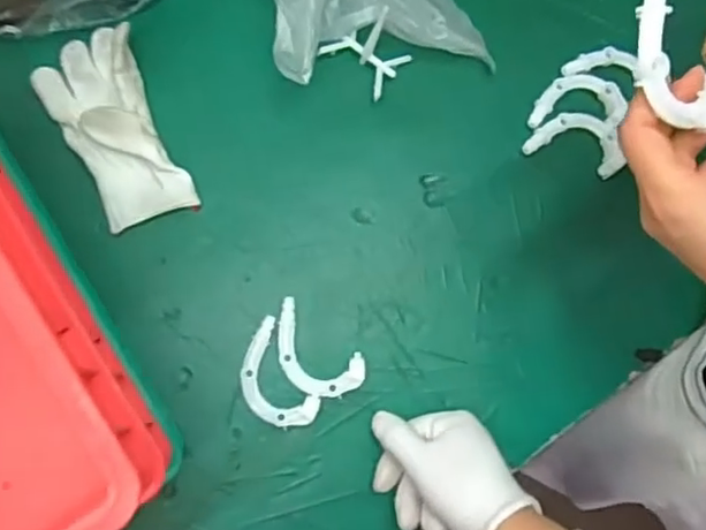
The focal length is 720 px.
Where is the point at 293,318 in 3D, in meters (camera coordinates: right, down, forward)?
(-0.046, 0.041, 0.554)

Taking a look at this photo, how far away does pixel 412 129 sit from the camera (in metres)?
0.598

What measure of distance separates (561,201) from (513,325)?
0.112m

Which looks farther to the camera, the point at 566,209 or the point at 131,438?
the point at 566,209

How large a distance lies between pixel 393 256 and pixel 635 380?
224 mm

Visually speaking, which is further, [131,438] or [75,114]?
[75,114]

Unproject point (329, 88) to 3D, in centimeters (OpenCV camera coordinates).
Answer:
(-1.9, -14.6, 59.6)

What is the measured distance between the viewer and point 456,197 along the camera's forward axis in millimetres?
592

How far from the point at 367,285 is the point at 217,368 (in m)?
0.134

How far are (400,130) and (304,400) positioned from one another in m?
0.233

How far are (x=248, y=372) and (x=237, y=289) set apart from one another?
65 mm

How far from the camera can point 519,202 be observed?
0.598m

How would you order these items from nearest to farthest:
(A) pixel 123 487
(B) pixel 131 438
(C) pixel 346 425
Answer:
(A) pixel 123 487, (B) pixel 131 438, (C) pixel 346 425

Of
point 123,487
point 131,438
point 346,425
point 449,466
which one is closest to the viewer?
point 123,487

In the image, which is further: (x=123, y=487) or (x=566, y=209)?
(x=566, y=209)

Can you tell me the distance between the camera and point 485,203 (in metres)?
0.594

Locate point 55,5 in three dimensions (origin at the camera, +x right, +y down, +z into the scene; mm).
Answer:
(-231, -201, 553)

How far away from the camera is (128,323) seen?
0.545 m

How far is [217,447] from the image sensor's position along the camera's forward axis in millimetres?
539

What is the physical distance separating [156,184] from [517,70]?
313 millimetres

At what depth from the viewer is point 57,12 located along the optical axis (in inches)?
22.01

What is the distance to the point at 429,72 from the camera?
1.983 feet

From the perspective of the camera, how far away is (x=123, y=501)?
30.3 cm
